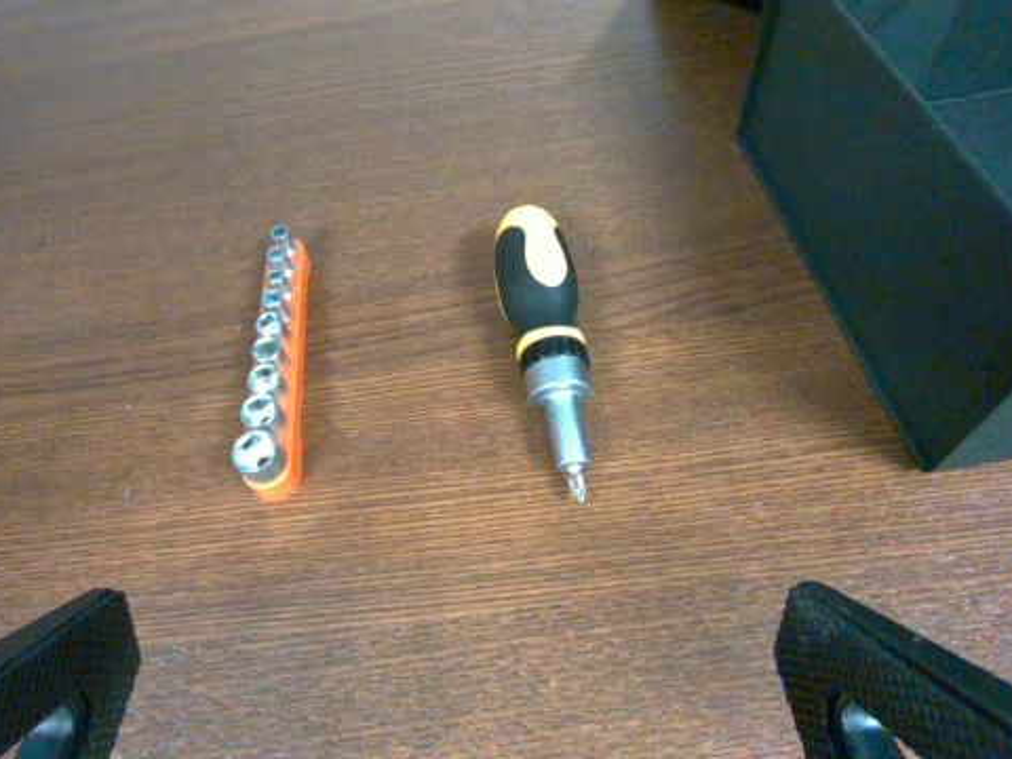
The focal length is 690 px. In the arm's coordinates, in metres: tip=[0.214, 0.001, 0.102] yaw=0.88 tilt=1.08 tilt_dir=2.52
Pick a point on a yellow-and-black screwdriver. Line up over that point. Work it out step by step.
Yellow-and-black screwdriver: pixel (536, 273)
Going straight down, the gripper lands at: (506, 743)
Error right in the image ≈ 0.017 m
Error up in the image ≈ 0.148 m
Image right, in the arm's axes = (cos(yaw), sin(yaw)) = (cos(0.88), sin(0.88)) = (0.637, 0.771)
Image up, in the arm's axes = (-sin(yaw), cos(yaw)) = (-0.771, 0.637)
Move = error right · image right + error up · image up = 0.017 · (0.637, 0.771) + 0.148 · (-0.771, 0.637) = (-0.103, 0.107) m
Goal = tip + move = (0.214, 0.001) + (-0.103, 0.107) = (0.111, 0.108) m
Length of the move = √((-0.103)² + 0.107²) = 0.149 m
Lined up before moving (within 0.02 m)? 0.149 ≥ 0.02, so no
